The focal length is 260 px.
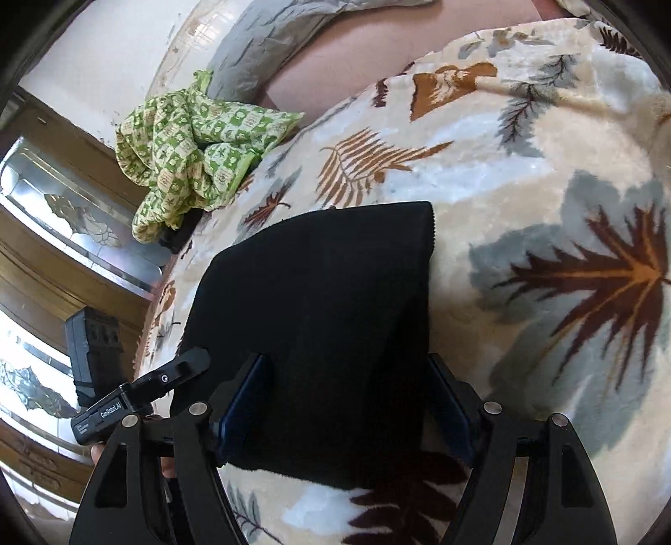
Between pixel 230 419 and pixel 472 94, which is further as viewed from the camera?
pixel 472 94

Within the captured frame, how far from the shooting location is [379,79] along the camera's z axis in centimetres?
37.9

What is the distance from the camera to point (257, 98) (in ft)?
1.56

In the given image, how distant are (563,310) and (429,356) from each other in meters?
0.07

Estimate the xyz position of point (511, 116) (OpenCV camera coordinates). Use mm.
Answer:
(137, -140, 141)

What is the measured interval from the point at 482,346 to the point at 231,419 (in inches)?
4.12

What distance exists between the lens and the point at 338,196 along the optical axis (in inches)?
9.50

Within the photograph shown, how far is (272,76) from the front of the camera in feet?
1.40

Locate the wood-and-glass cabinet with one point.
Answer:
[55, 235]

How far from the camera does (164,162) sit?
43.9 cm

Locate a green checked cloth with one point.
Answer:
(189,155)

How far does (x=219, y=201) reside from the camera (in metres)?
0.54

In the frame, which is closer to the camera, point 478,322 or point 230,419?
point 230,419

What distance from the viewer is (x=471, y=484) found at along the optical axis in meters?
0.04

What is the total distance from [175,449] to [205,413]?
0.058 ft

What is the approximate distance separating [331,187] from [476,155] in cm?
15.5

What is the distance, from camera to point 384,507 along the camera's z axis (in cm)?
8.7

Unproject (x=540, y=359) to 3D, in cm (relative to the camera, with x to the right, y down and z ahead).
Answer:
(8.2, 2.9, 8.1)

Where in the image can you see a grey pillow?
[260, 46]

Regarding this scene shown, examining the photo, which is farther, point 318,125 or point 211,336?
point 318,125
